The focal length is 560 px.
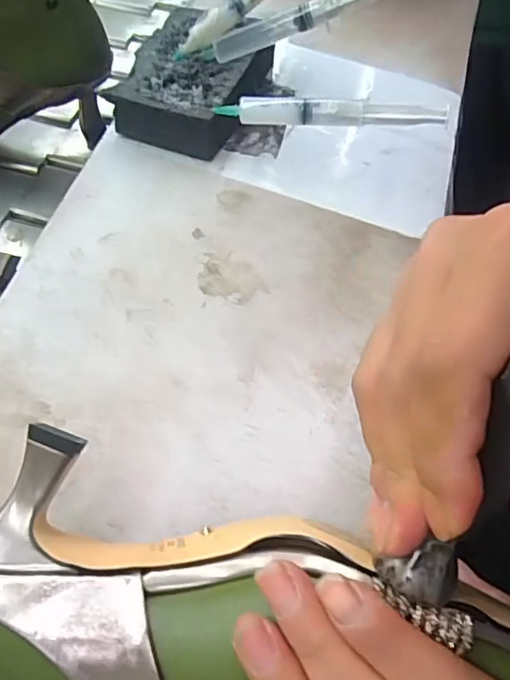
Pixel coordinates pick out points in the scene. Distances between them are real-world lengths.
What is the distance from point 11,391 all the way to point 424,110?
387 millimetres

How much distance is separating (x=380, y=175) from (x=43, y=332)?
25.7cm

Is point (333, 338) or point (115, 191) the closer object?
point (333, 338)

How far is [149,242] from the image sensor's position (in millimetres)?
360

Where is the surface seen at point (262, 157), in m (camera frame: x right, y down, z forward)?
(0.005, -0.132, 0.409)

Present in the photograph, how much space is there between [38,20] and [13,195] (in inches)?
5.20

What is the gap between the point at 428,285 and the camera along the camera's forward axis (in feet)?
0.584

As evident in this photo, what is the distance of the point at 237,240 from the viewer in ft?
1.196

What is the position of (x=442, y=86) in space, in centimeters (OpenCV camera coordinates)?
(15.7, -21.1, 47.5)

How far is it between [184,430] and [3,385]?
102 mm

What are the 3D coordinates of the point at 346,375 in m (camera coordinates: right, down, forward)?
(0.052, 0.020, 0.315)

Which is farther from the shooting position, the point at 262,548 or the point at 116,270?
the point at 116,270

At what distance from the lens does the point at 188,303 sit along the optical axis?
0.335 m

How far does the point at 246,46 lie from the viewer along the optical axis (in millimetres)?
403

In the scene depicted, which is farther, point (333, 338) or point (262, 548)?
point (333, 338)

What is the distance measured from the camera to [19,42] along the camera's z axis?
0.405m

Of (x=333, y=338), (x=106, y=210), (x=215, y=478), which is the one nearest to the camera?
(x=215, y=478)

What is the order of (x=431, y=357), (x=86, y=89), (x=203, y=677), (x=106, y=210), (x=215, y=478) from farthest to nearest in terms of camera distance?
1. (x=86, y=89)
2. (x=106, y=210)
3. (x=215, y=478)
4. (x=203, y=677)
5. (x=431, y=357)

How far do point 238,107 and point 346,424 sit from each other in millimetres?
224

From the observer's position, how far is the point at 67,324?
323 millimetres

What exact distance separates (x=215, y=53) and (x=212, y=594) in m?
0.361

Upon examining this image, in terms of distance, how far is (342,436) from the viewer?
29.7cm

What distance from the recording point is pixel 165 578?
20.8cm
